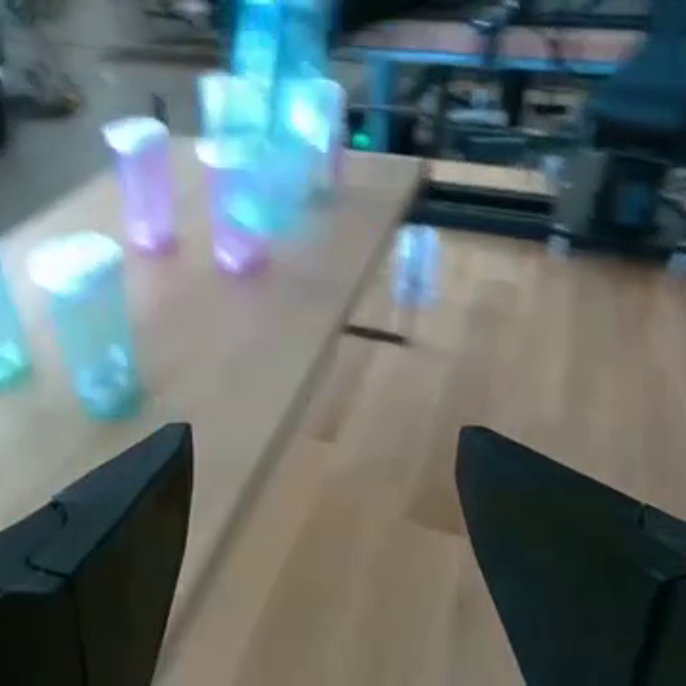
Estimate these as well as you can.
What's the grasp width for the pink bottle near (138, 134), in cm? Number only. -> 2.5
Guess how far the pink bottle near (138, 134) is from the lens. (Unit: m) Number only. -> 0.289
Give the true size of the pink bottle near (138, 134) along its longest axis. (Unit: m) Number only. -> 0.066
